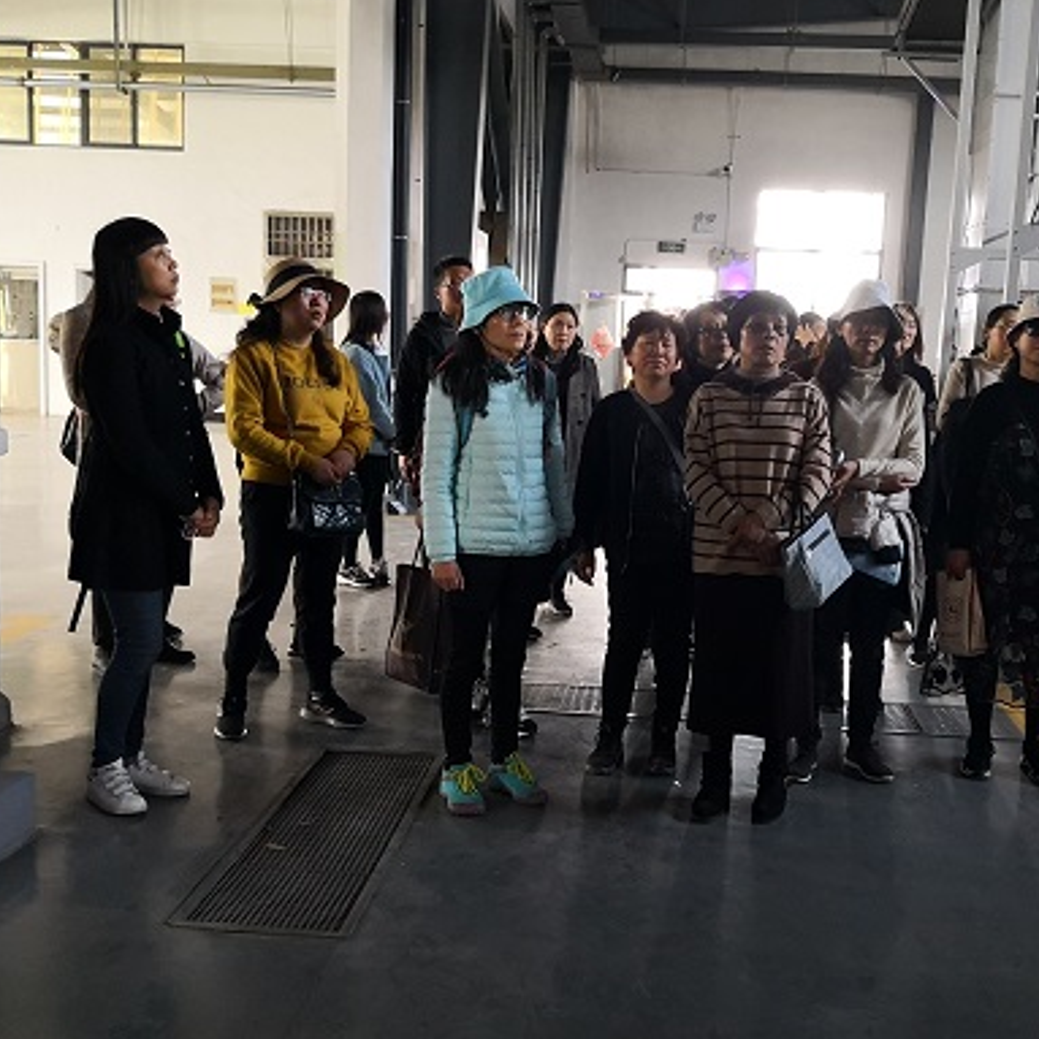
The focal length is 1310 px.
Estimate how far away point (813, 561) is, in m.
3.805
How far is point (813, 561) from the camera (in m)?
3.805
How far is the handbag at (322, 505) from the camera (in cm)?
445.0
